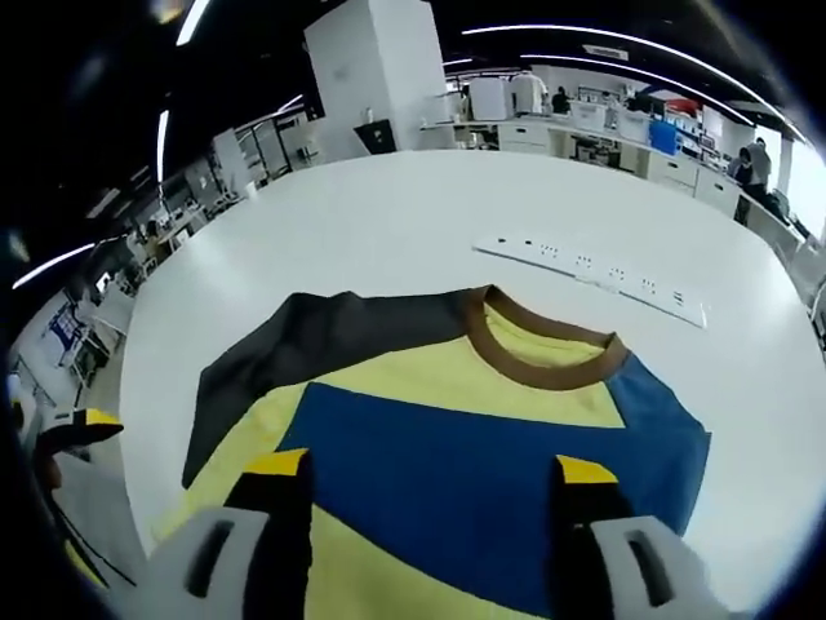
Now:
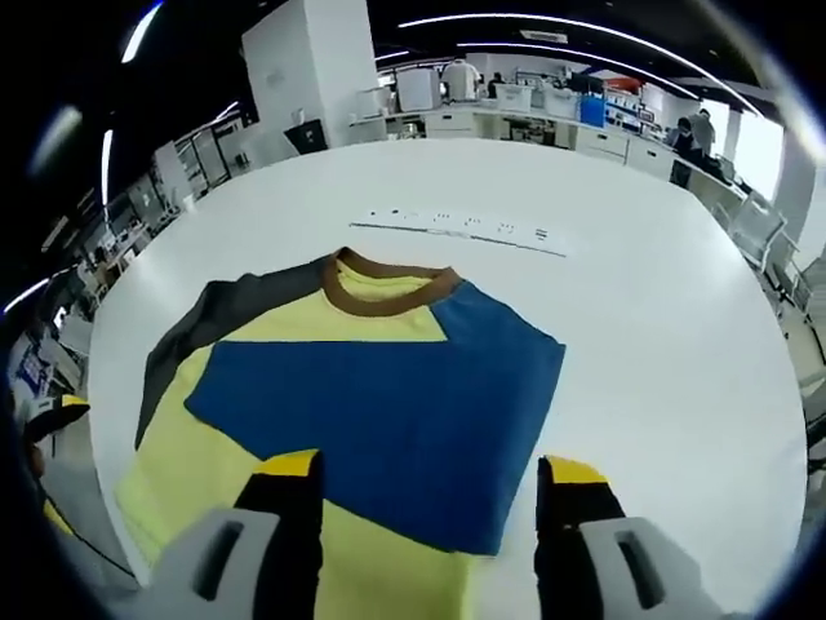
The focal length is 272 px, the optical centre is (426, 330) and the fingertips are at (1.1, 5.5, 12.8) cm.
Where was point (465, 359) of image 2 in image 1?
[641, 451]
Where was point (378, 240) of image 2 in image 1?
[519, 279]
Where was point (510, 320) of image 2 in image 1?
[672, 404]
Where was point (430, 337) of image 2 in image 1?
[607, 423]
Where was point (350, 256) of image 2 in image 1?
[500, 299]
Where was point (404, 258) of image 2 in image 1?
[558, 310]
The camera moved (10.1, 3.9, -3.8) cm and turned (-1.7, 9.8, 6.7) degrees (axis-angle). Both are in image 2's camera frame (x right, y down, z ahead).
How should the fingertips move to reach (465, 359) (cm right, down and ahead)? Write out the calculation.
Same point in image 1: (641, 451)
Lens distortion: too large to triangulate
Estimated depth ≈ 19.0 cm
Right of the camera = (x − centre x) × depth ÷ focal length = (465 − 426) × 19.0 ÷ 272 = 2.7 cm
Down from the camera = (y − centre y) × depth ÷ focal length = (359 − 330) × 19.0 ÷ 272 = 2.0 cm
Offset = (right, down, depth) − fingertips = (2.7, 2.0, 19.0) − (1.1, 5.5, 12.8) = (1.6, -3.5, 6.2) cm
Would the fingertips close on that exact spot? no
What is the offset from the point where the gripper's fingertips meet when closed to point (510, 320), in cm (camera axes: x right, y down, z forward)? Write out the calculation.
Same point in image 1: (672, 404)
Lens distortion: too large to triangulate
Estimated depth ≈ 20.7 cm
Right of the camera ≈ 6.6 cm
Down from the camera ≈ -0.7 cm
Offset = (right, down, depth) − fingertips = (6.6, -0.7, 20.7) − (1.1, 5.5, 12.8) = (5.5, -6.2, 7.9) cm
Would the fingertips close on that exact spot? no
